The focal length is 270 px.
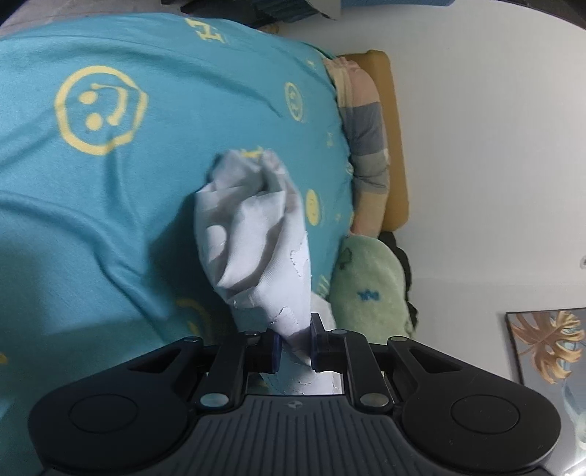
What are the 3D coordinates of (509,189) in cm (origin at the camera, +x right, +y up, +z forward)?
(106.6, 31.7, 102.3)

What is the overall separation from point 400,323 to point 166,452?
25.18 inches

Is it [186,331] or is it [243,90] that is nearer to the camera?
[186,331]

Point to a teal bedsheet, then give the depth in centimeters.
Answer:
(128, 183), 15.5 centimeters

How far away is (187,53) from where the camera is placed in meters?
0.186

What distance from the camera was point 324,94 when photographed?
0.581m

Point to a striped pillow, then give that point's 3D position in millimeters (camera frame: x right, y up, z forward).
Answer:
[366, 147], at (219, 329, 786)

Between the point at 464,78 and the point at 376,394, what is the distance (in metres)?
1.331

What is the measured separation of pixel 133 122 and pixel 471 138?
131.6cm

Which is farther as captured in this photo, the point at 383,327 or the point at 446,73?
the point at 446,73

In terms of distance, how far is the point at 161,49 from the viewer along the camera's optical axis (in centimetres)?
15.6

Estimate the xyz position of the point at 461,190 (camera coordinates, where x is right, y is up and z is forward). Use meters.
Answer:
(0.811, 0.304, 1.135)

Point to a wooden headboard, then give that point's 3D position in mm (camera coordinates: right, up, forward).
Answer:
(394, 147), at (422, 455, 1060)

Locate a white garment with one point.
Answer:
[253, 227]

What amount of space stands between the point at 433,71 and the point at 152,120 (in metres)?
1.221

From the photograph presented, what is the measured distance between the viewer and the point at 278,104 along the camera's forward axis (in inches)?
14.34

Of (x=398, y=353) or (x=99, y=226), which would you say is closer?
(x=398, y=353)

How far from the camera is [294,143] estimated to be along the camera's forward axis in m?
0.423

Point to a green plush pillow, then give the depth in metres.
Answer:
[370,289], 0.615 metres

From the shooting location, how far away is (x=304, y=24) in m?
0.912

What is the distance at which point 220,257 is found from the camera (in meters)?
0.146

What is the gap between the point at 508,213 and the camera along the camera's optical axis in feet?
3.556
